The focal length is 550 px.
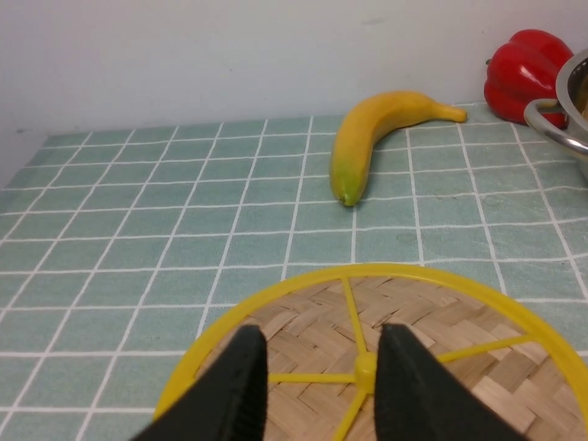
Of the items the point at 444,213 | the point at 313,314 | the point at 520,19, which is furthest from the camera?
the point at 520,19

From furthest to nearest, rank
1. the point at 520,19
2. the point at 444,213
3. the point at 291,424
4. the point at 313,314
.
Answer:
the point at 520,19, the point at 444,213, the point at 313,314, the point at 291,424

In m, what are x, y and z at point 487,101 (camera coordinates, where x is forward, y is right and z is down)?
(0.502, 0.176, -0.108)

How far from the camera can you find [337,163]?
40.3 centimetres

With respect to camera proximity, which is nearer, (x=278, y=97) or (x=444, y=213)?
(x=444, y=213)

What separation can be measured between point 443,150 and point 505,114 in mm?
75

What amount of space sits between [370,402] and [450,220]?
16.7 centimetres

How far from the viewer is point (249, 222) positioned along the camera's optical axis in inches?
15.97

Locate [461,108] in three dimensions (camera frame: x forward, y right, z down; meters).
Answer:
(0.500, 0.152, -0.102)

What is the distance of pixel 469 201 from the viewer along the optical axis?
40.0cm

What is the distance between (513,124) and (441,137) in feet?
0.219

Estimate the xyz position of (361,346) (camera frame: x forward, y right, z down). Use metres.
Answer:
(0.288, 0.035, 0.066)

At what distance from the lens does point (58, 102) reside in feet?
1.772

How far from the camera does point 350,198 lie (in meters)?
0.396

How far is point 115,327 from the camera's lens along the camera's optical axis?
0.333m

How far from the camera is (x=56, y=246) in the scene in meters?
0.406

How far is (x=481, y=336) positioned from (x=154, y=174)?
0.305 metres

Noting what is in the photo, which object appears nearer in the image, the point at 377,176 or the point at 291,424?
the point at 291,424

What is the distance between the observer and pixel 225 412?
3.18 inches

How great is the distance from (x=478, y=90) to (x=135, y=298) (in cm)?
36.7

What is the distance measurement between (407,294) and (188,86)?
0.317 m

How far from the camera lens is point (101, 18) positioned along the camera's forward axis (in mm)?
489

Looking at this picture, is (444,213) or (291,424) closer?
(291,424)
